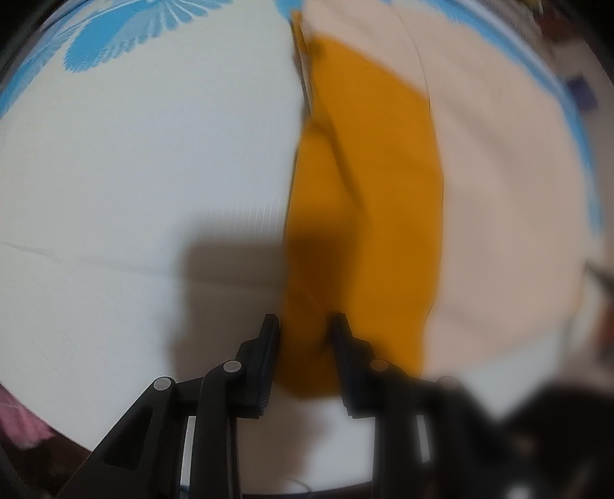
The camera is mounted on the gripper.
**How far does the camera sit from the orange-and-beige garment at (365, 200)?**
0.122m

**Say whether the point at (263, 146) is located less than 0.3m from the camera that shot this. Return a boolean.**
true

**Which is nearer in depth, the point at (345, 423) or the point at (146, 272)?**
the point at (146, 272)

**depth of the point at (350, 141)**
0.121m

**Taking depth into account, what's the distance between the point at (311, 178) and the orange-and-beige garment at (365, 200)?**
0.031m

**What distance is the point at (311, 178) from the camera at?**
0.124m

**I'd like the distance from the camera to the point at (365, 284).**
0.124m

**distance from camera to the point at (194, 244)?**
0.134m

